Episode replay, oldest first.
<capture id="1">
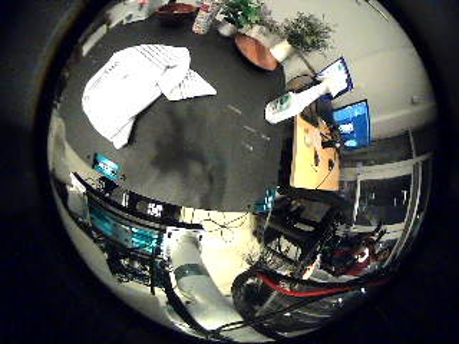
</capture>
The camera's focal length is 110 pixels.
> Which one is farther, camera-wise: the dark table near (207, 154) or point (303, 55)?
point (303, 55)
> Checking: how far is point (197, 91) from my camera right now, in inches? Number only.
10.7
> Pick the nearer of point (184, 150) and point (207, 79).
point (184, 150)
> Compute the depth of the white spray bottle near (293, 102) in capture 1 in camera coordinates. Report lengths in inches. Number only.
12.4
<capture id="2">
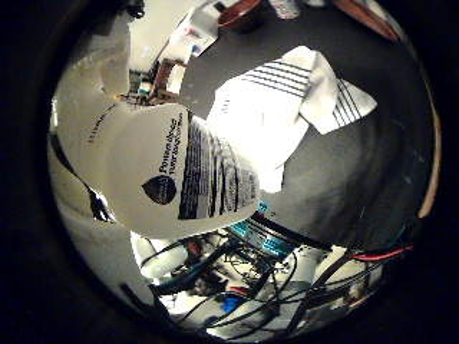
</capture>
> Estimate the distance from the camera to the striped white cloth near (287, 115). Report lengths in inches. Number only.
7.9
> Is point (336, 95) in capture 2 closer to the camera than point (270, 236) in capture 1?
yes
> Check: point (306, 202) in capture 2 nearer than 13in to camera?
yes
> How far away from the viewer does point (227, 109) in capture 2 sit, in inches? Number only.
11.9
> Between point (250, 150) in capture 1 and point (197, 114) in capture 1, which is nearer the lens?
point (197, 114) in capture 1
